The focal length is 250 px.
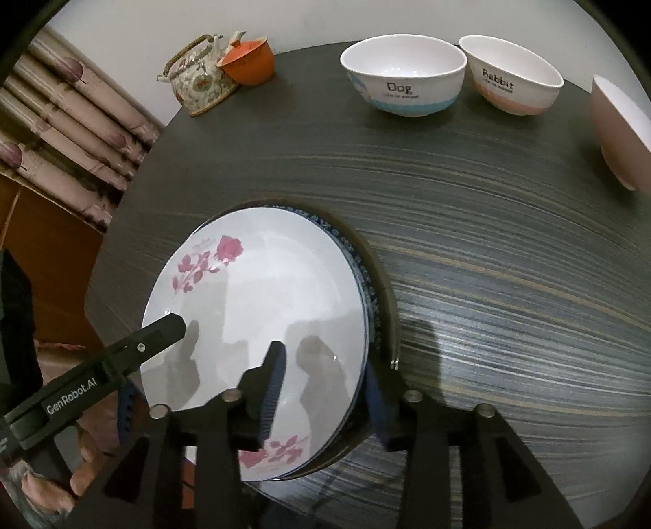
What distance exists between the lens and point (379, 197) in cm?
17.7

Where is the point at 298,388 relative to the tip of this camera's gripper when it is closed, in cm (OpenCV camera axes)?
(-1.6, 2.6, 0.5)

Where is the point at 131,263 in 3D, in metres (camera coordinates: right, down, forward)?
(-0.257, -0.021, 0.264)

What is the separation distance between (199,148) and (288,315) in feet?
0.954

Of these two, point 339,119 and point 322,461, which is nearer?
point 322,461

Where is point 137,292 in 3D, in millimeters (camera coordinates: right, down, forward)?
(-222, 16, 241)

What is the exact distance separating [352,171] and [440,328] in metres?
0.138

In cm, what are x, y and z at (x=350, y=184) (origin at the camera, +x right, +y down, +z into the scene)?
(2.2, -7.6, 18.9)

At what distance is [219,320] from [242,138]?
0.222 meters

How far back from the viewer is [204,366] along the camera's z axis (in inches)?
6.22

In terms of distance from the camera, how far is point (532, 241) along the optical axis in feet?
0.425

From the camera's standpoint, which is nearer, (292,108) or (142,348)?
(142,348)

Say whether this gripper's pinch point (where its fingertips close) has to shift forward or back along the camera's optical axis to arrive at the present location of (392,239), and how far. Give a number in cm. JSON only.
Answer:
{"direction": "forward", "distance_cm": 3.5}

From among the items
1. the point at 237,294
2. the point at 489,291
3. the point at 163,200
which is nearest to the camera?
the point at 489,291

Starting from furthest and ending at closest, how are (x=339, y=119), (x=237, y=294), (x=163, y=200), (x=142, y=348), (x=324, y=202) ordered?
(x=163, y=200) → (x=339, y=119) → (x=324, y=202) → (x=237, y=294) → (x=142, y=348)

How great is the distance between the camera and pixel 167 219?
0.845ft

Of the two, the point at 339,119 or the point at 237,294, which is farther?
the point at 339,119

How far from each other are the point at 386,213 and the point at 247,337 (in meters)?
0.129

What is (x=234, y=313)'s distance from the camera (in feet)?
0.531

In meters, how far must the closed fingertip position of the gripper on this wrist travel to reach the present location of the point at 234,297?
0.075

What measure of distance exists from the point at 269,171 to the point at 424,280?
0.567ft

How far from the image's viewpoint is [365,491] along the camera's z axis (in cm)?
11.6

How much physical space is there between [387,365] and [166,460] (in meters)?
0.088

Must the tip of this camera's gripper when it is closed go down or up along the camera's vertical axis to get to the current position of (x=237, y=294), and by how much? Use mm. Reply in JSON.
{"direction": "up", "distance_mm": 26}

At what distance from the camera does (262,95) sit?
0.285 metres

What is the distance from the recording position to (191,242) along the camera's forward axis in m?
0.171

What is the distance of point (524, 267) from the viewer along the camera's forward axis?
0.128 meters
